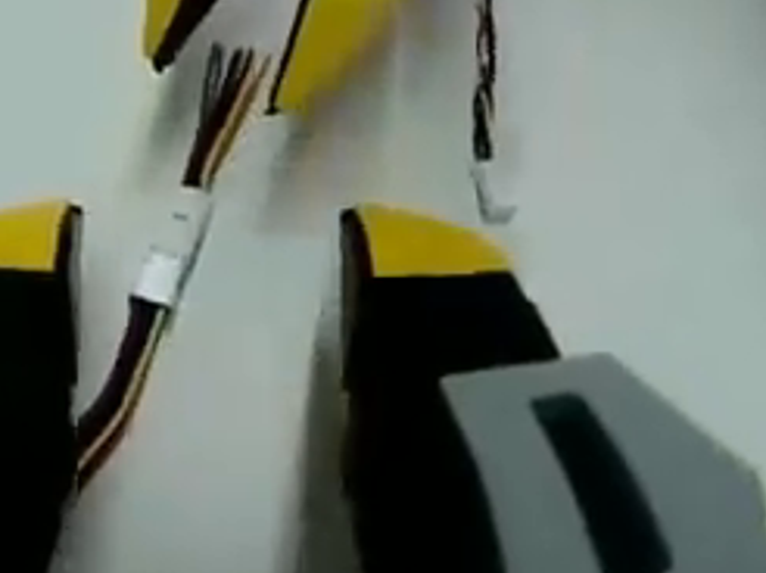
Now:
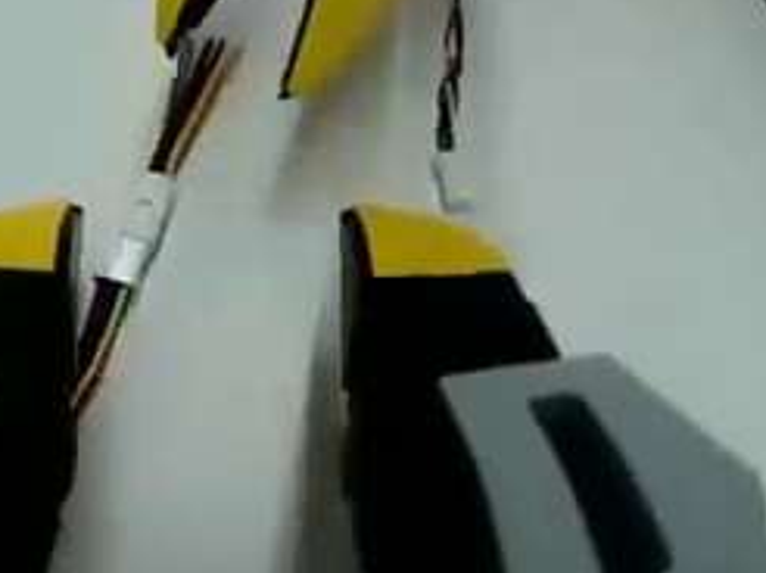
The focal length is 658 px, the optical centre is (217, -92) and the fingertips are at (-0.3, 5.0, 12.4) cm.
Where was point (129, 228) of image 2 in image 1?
[160, 243]
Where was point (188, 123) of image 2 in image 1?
[222, 131]
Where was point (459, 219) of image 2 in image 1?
[481, 224]
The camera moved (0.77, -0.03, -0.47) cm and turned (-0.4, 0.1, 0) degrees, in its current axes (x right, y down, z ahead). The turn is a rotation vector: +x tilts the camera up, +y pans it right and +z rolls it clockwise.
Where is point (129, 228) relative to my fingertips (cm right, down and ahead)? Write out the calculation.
In image 1: (160, 243)
Lens distortion: too large to triangulate
Depth ~ 15.5 cm
Right of the camera ~ -2.3 cm
Down from the camera ~ 8.3 cm
Offset = (right, down, depth) - fingertips = (-2.3, 8.3, 15.5) - (-0.3, 5.0, 12.4) = (-2.0, 3.3, 3.1) cm
Between the fingers? no
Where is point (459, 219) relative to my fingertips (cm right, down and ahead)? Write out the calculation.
In image 1: (481, 224)
Lens distortion: too large to triangulate
Depth ~ 15.6 cm
Right of the camera ~ 6.6 cm
Down from the camera ~ 8.5 cm
Offset = (right, down, depth) - fingertips = (6.6, 8.5, 15.6) - (-0.3, 5.0, 12.4) = (6.9, 3.5, 3.2) cm
Between the fingers? no
